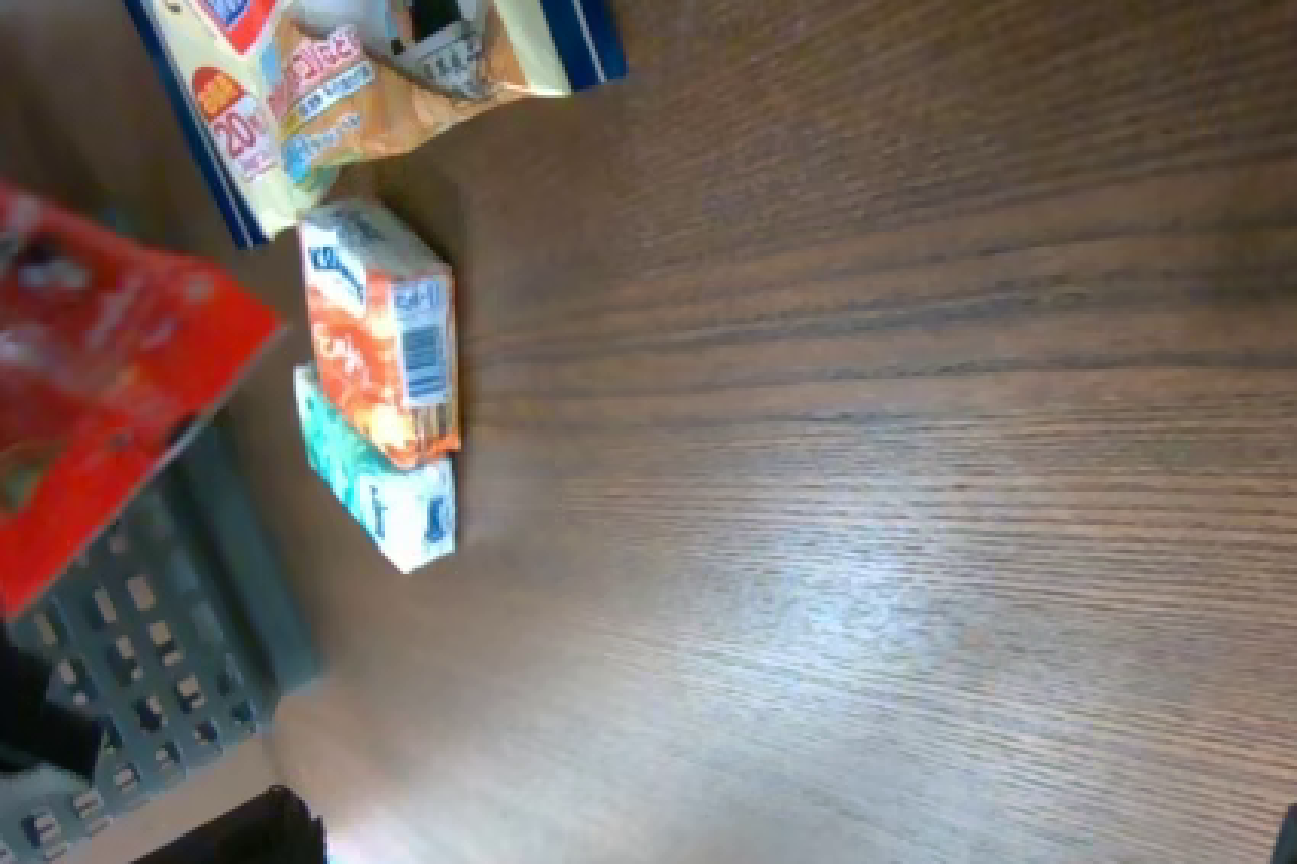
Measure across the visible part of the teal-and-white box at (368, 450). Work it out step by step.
Real span ≈ 8.8 cm
Opposite edges: (297, 367), (452, 548)
Apparent span = √((452 − 297)² + (548 − 367)²) = 238 px
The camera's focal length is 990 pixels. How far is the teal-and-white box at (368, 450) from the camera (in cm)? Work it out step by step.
Depth = focal length × real span / apparent span = 990 × 8.8 / 238 = 36.6 cm
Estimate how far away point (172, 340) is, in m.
0.29
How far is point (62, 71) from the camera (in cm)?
57.3
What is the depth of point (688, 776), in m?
0.32
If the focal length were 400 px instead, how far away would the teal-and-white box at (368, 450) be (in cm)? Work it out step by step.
Depth = focal length × real span / apparent span = 400 × 8.8 / 238 = 14.8 cm
